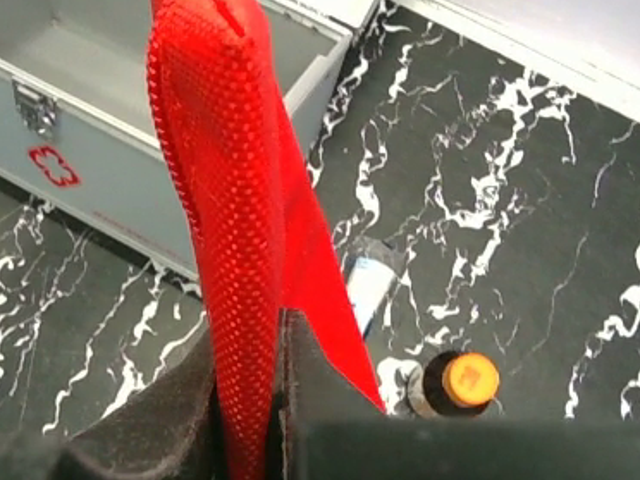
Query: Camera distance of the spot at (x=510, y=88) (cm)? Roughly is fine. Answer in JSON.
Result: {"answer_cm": 57}
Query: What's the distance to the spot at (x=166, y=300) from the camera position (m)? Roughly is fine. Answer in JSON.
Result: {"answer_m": 0.50}
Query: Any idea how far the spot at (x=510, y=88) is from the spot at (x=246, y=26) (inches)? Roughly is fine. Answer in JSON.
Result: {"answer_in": 21}
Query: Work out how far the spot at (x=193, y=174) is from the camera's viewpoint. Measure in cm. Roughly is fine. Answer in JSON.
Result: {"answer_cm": 8}
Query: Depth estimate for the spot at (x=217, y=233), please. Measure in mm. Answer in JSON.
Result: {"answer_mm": 82}
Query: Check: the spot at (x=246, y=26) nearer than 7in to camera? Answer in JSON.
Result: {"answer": true}
